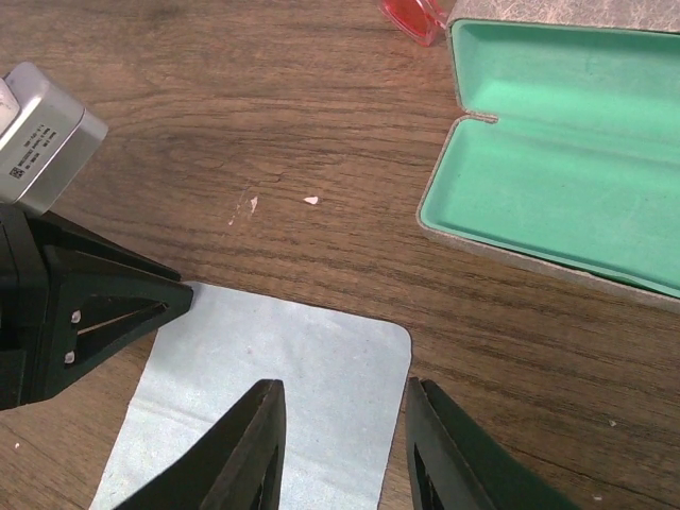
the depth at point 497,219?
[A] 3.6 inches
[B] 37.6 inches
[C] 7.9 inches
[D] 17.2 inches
[C] 7.9 inches
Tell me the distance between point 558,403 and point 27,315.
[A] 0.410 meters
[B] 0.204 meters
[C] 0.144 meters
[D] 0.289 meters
[B] 0.204 meters
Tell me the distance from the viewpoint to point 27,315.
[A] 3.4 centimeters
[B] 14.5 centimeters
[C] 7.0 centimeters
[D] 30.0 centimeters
[B] 14.5 centimeters
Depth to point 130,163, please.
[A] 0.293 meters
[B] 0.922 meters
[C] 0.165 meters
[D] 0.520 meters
[A] 0.293 meters
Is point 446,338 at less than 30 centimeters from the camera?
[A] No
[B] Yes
[B] Yes
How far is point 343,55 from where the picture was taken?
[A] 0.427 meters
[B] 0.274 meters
[B] 0.274 meters
